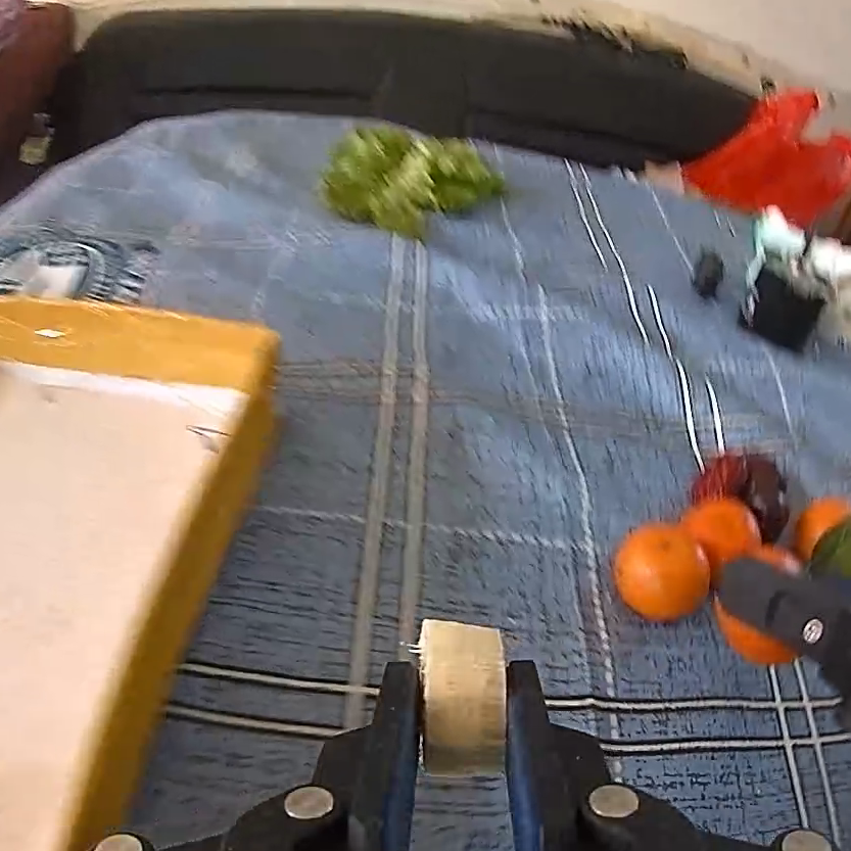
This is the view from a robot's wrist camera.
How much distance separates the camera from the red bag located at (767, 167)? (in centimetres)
95.0 centimetres from the camera.
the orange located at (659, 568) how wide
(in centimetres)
Approximately 3.4 centimetres.
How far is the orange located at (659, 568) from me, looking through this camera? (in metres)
Maybe 0.213 metres.
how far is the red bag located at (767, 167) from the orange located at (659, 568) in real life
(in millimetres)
Approximately 1123 millimetres.
